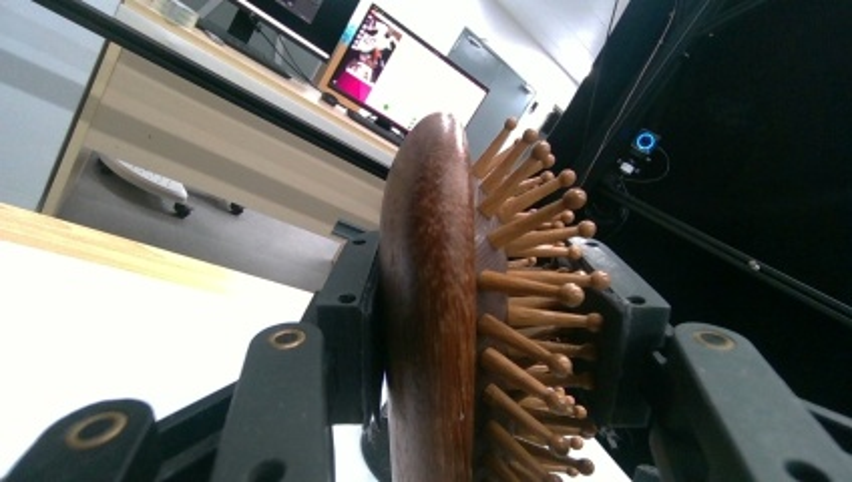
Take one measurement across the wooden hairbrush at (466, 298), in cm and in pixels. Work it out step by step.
Actual size ≈ 3.8 cm
Endpoints: (382, 298), (583, 298)
Size in pixels = 583 - 382 = 201 px
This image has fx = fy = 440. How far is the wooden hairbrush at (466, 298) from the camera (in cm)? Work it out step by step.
Distance = focal length * actual size / size in pixels = 440 * 3.8 / 201 = 8.3 cm
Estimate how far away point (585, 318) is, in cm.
8.5
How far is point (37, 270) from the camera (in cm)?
32.9
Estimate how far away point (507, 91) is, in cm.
507.0
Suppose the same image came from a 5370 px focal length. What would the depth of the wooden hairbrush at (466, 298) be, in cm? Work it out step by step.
Distance = focal length * actual size / size in pixels = 5370 * 3.8 / 201 = 101.5 cm
